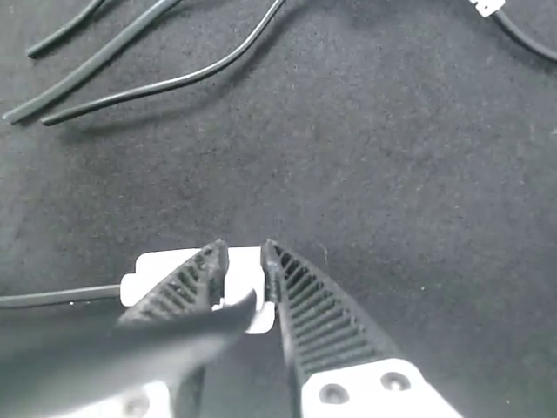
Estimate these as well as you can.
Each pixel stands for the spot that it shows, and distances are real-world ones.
### From pixel (x=409, y=197), how far is pixel (x=191, y=16)?
11.8 cm.

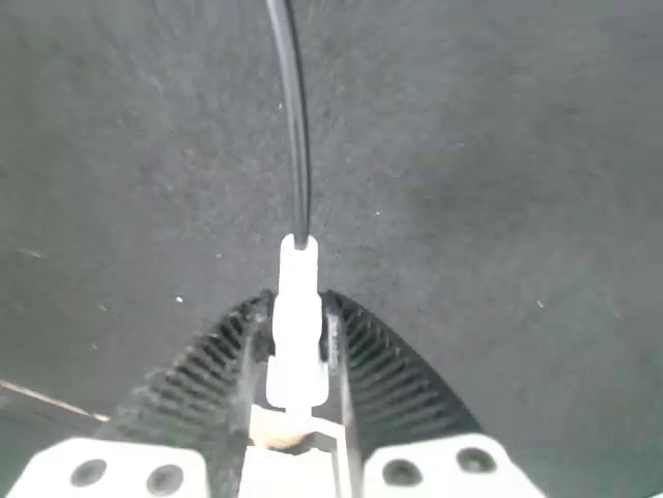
### From the slim white plug at pixel (x=296, y=342), how far is pixel (x=53, y=180)?
11.6 cm.

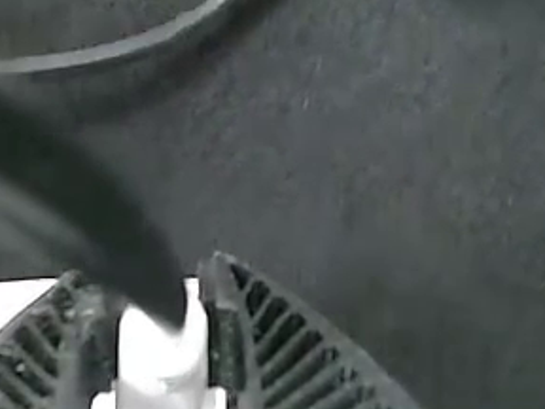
### From the white plug at pixel (x=163, y=394), how far is pixel (x=87, y=48)?
6.9 cm.

